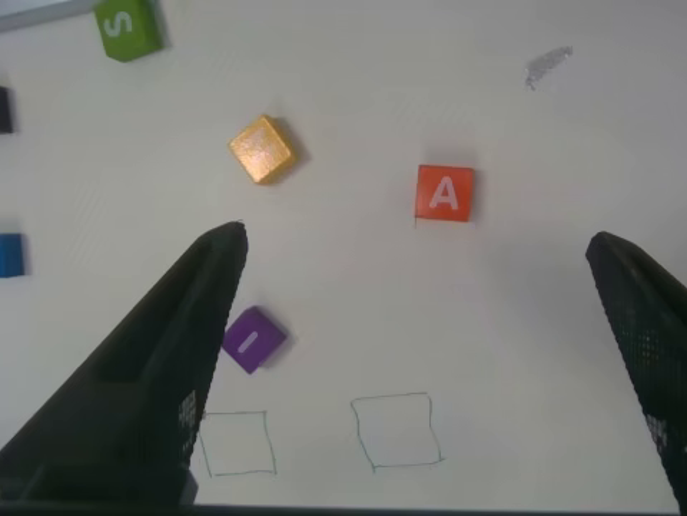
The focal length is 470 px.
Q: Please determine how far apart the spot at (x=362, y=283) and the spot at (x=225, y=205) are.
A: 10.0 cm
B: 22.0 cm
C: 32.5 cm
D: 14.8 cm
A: A
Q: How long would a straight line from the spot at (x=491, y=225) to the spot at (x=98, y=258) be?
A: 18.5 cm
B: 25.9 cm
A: B
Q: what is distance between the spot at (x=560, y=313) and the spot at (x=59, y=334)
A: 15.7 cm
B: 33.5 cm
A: B
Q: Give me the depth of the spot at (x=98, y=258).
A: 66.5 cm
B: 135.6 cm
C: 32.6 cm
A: C
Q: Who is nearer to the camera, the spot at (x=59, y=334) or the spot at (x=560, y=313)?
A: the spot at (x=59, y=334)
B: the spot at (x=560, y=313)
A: B
